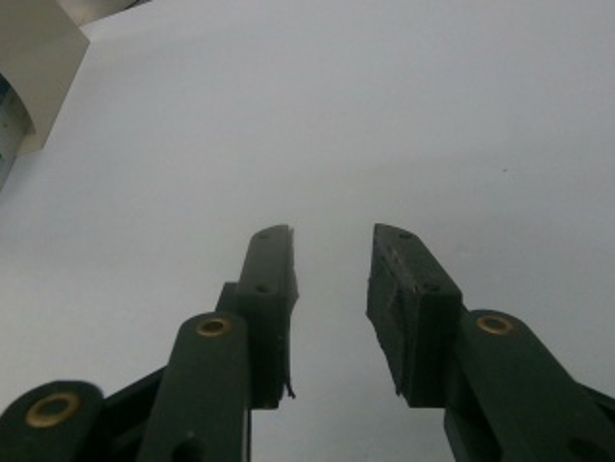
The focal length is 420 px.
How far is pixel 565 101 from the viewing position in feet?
0.616

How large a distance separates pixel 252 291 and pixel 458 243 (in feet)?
0.385

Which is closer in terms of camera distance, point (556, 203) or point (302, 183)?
point (556, 203)

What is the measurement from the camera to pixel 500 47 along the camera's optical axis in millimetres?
216

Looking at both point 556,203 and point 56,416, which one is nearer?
point 56,416

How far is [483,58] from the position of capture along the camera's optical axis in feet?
0.707

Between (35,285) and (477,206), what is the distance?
24.4 centimetres

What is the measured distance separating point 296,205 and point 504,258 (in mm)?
95

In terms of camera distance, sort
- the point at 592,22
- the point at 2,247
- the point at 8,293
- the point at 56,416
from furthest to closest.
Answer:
the point at 2,247, the point at 8,293, the point at 592,22, the point at 56,416

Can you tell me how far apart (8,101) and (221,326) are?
1.137 ft

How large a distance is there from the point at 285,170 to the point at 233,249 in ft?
0.165

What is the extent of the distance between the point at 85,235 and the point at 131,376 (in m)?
0.102

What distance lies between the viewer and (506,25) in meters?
0.222

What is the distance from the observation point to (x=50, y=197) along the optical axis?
0.917ft

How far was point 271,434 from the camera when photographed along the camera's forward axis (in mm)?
156

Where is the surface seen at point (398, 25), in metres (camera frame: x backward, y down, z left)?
(-0.250, -0.122, -0.054)

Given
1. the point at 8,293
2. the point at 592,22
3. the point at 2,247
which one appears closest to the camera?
the point at 592,22

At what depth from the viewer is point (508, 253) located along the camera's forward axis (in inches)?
6.37

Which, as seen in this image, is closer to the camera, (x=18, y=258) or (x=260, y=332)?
(x=260, y=332)

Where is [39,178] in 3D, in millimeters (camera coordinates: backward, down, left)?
(-296, -38, 195)

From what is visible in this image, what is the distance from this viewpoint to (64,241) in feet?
0.826

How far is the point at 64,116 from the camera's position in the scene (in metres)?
0.330

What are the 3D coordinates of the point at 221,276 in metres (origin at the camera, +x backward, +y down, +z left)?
(-0.200, 0.022, 0.041)
